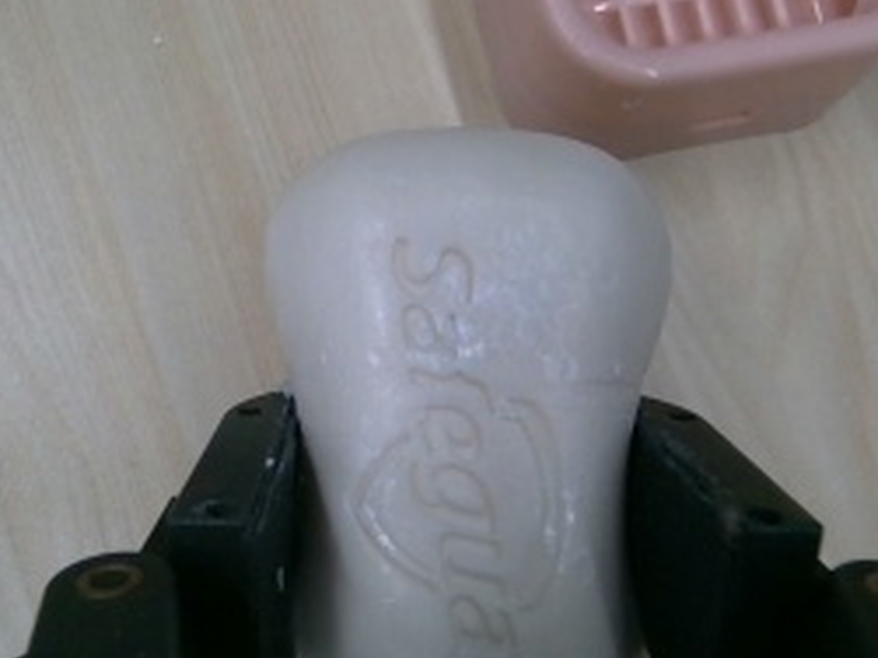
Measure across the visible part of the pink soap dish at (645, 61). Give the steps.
True size ≈ 7.6 cm
Opposite edges: (491, 64), (869, 64)
Size in the image = 869 - 491 = 378 px
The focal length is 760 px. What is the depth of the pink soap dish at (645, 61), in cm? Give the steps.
Distance from the camera = focal length · true size / size in the image = 760 · 7.6 / 378 = 15.3 cm
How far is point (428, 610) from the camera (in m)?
0.07
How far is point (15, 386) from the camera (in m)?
0.16
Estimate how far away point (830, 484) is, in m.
0.17
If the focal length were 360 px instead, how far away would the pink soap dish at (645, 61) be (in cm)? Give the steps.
Distance from the camera = focal length · true size / size in the image = 360 · 7.6 / 378 = 7.2 cm
